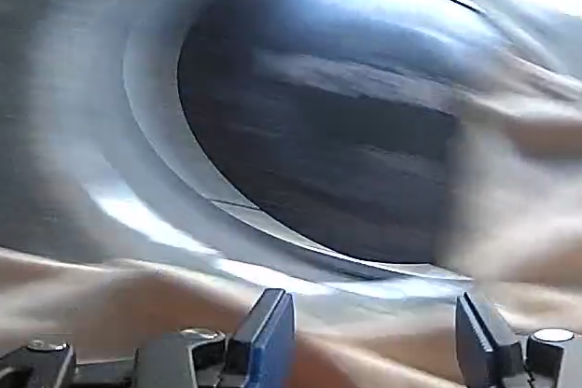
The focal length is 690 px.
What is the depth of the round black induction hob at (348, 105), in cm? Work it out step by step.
Real size ~ 13.8 cm
Edge pixels: (179, 52), (453, 138)
Size in pixels = sqrt((453 - 179)**2 + (138 - 52)**2) = 287 px
Depth = focal length * real size / size in pixels = 690 * 13.8 / 287 = 33.2 cm
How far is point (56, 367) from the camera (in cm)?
8.7
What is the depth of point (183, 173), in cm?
26.8
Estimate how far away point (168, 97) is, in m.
0.296
